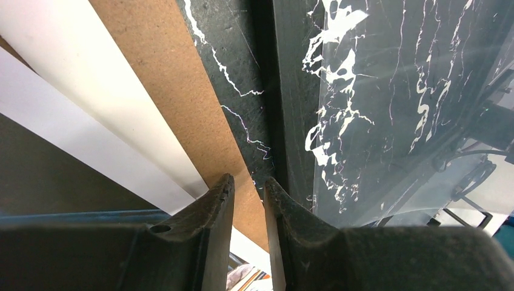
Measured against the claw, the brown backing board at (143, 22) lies left.
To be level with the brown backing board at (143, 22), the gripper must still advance 0.010 m.
